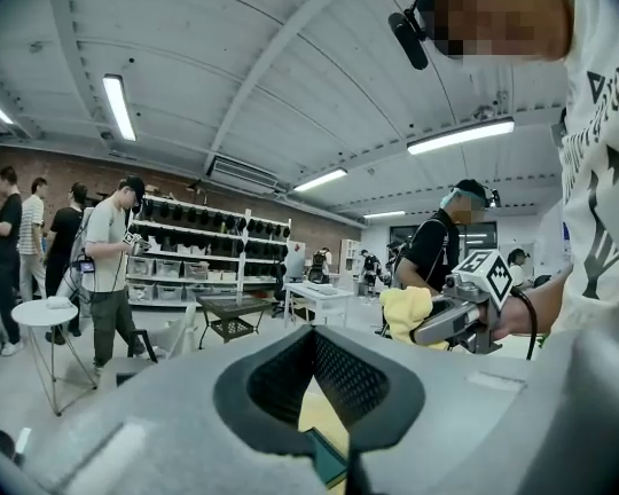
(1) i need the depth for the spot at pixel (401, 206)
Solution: about 4.72 m
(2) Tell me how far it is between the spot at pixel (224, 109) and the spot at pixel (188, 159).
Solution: about 1.83 m
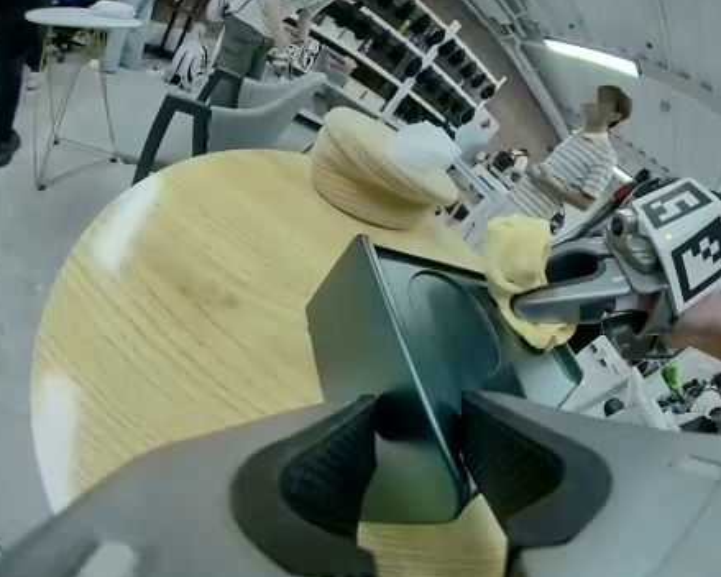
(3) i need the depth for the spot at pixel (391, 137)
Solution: about 0.30 m
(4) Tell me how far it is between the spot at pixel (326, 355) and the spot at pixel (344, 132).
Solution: about 0.22 m
